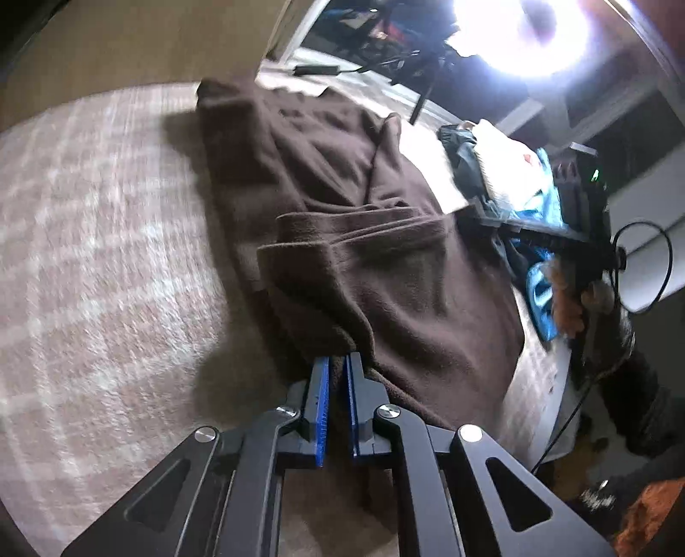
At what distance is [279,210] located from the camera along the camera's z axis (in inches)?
5.88

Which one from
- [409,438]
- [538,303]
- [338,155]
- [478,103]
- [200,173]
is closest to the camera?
[409,438]

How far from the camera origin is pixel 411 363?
137 mm

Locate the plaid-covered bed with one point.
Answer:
(107, 257)

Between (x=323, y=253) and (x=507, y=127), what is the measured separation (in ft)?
3.423

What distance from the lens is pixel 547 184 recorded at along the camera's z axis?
13.28 inches

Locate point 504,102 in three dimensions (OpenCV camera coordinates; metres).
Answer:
(0.540, -0.614, 0.575)

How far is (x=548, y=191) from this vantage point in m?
0.332

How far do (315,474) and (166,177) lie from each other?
210mm

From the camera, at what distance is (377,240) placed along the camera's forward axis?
5.51 inches

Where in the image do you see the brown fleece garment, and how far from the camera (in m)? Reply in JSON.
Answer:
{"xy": [385, 274], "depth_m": 0.145}

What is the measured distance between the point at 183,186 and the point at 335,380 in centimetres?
15.5

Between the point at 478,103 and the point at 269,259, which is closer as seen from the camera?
the point at 269,259

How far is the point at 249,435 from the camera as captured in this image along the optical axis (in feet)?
0.207

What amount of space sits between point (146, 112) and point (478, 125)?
1.769ft

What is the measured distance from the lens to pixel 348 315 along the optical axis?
11.8 cm

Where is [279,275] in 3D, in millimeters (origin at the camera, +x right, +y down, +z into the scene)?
(-27, -6, 117)

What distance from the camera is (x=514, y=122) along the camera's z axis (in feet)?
2.199

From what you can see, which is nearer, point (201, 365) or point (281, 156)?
point (201, 365)
